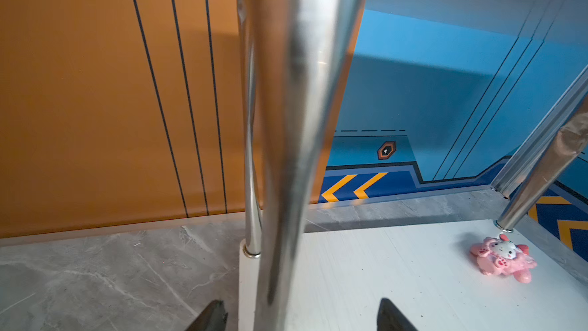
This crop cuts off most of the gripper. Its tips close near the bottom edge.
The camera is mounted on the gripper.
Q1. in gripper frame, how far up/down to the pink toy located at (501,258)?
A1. 14.3 cm down.

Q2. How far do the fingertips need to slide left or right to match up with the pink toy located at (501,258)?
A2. 28.8 cm right.

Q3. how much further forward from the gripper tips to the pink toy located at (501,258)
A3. 17.5 cm.

